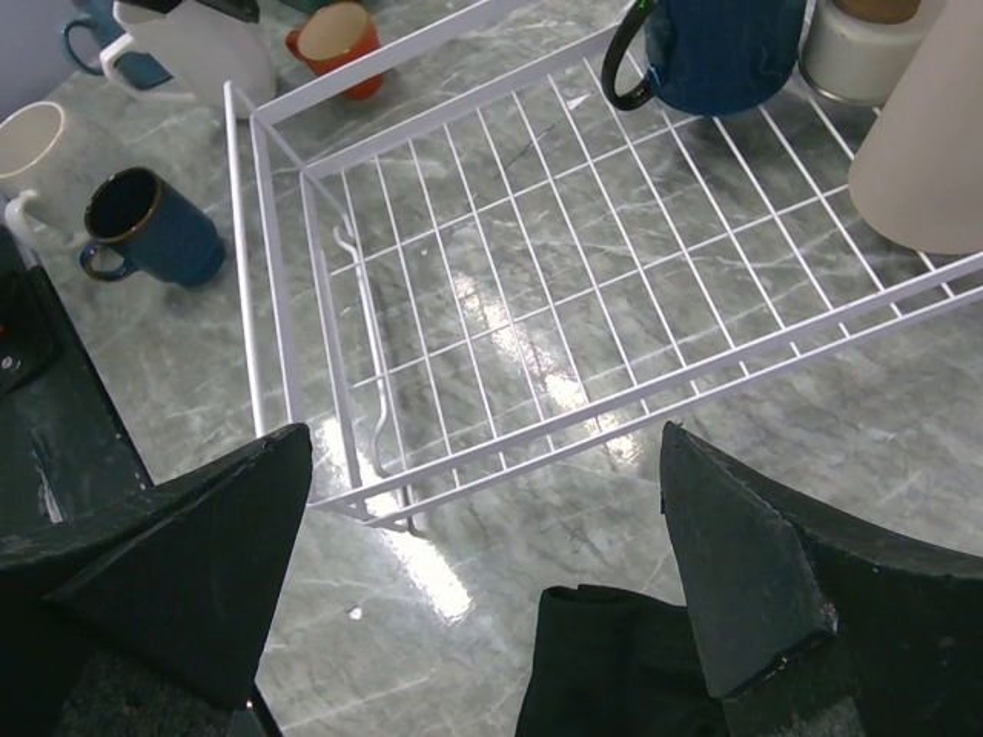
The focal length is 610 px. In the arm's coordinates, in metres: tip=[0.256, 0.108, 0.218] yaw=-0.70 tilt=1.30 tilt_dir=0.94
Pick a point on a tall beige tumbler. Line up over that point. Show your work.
Tall beige tumbler: at (916, 172)
Spot straight below the gripper: (593, 544)
Offset right in the picture ~ 0.168 m
Offset up in the picture ~ 0.147 m
Picture right, in the arm's axes = (cos(yaw), sin(yaw)) = (cos(-0.70), sin(-0.70)) = (0.765, -0.644)
Picture up, in the arm's axes = (-sin(yaw), cos(yaw)) = (0.644, 0.765)
Move = offset right * picture right + offset up * picture up = 0.168 * (0.765, -0.644) + 0.147 * (0.644, 0.765) = (0.223, 0.004) m
Goal = tip + move = (0.256, 0.108) + (0.223, 0.004) = (0.479, 0.112) m
Distance to move = sqrt(0.223**2 + 0.004**2) = 0.223 m
Lined up already (within 0.02 m)? 0.223 >= 0.02, so no
